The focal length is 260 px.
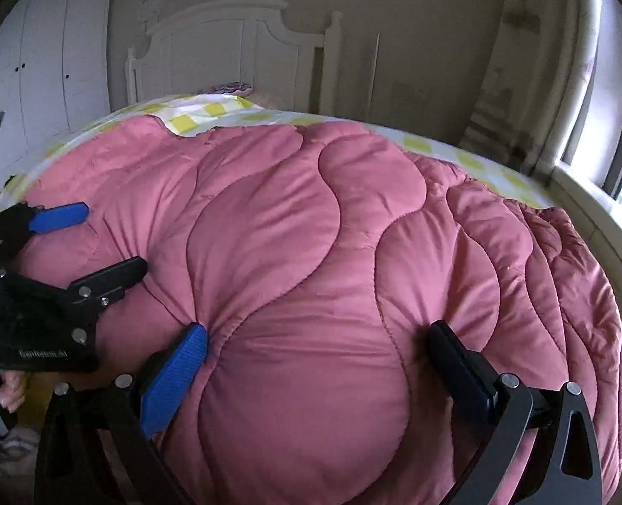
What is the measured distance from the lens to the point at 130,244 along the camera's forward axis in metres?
0.14

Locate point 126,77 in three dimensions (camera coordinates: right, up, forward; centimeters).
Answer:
(-156.9, 147.6, 142.3)

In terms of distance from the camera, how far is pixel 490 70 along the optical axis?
71.3 centimetres

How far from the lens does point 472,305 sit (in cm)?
11.2

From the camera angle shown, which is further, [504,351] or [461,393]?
[504,351]

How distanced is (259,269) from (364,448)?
0.09 m

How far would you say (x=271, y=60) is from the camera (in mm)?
1240

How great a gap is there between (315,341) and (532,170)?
2.522 ft

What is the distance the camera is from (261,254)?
0.12 m

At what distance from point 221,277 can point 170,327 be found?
35mm

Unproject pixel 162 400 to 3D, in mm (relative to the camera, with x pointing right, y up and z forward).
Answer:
(-47, -46, 64)

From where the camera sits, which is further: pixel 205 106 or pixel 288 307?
pixel 205 106

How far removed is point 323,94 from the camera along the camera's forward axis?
128.4 cm

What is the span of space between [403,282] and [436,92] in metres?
1.42

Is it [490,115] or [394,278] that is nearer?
[394,278]

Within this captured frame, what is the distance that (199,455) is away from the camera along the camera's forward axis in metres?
0.07

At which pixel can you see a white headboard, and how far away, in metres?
[227, 46], 1.224 metres

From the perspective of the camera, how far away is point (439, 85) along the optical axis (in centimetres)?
104.1
